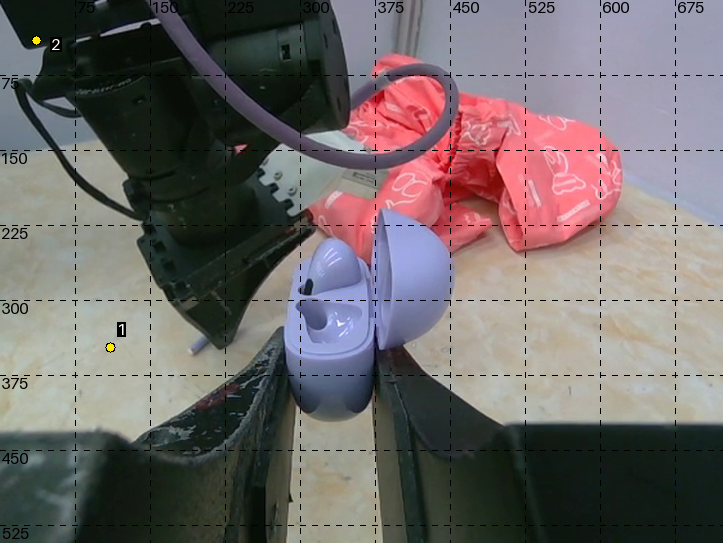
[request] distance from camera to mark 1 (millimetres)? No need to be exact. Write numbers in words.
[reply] three hundred sixty-three millimetres
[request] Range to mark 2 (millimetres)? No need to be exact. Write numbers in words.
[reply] one hundred ninety-four millimetres
